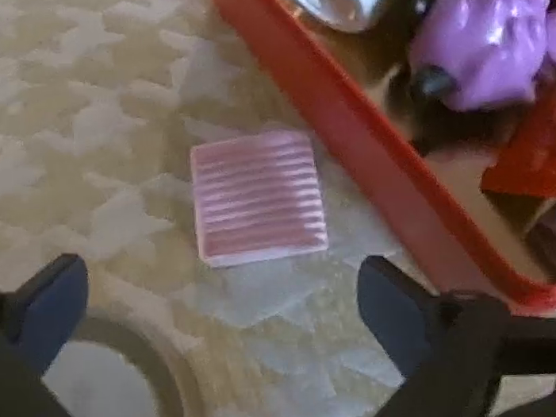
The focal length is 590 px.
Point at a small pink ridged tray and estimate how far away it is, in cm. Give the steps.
Position in the image: (257, 190)
Edge pixels: (195, 207), (319, 188)
Size in the image = sqrt((319 - 195)^2 + (207 - 188)^2) = 125 px
Actual size ≈ 4.3 cm
Depth = focal length * actual size / size in the image = 590 * 4.3 / 125 = 20.3 cm
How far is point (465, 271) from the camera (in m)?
0.138
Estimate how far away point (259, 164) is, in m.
0.205
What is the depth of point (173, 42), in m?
0.242
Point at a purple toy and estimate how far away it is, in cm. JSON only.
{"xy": [490, 28], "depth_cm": 15.5}
